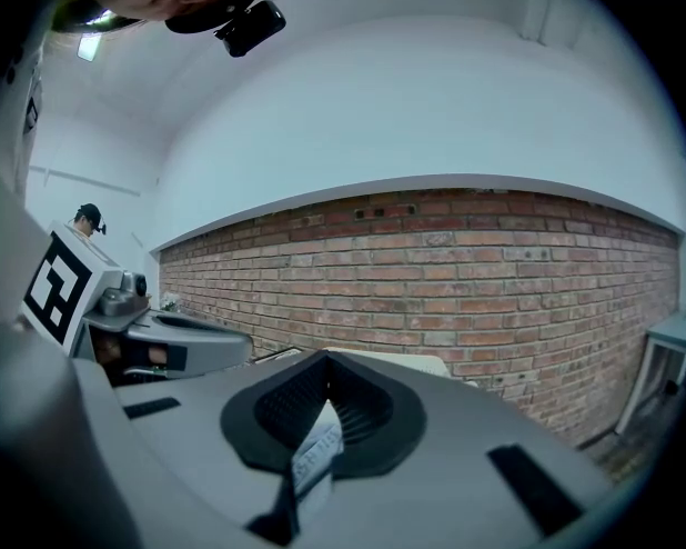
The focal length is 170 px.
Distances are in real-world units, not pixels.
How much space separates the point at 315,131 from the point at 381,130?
0.850 feet

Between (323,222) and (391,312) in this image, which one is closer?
(391,312)

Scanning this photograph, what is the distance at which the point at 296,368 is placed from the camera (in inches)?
3.27

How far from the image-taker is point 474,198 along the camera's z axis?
1.603 ft

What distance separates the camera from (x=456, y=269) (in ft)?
1.681

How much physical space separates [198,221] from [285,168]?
68.0 centimetres

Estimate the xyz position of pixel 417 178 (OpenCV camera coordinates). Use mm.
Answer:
(228, -287, 442)

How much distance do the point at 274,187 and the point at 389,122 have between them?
0.484 meters

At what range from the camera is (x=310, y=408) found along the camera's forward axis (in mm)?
85

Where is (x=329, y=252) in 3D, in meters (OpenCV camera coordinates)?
(-0.055, -0.086, 0.660)

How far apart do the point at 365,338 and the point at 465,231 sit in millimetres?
522

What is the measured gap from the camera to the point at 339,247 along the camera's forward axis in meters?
0.648

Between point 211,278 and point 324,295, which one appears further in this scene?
point 211,278

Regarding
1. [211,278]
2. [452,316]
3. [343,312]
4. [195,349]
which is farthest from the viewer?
[211,278]

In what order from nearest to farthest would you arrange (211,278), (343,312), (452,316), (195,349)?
(195,349)
(452,316)
(343,312)
(211,278)

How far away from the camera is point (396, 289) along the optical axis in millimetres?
575

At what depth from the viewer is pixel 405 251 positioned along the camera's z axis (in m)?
0.569

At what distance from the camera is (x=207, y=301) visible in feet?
3.073

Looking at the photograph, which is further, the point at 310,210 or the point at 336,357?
the point at 310,210

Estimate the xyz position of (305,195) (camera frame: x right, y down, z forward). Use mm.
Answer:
(-130, -282, 551)

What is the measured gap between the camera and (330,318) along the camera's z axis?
650 mm

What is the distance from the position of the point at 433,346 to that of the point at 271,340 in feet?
2.291

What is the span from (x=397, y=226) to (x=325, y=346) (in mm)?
543
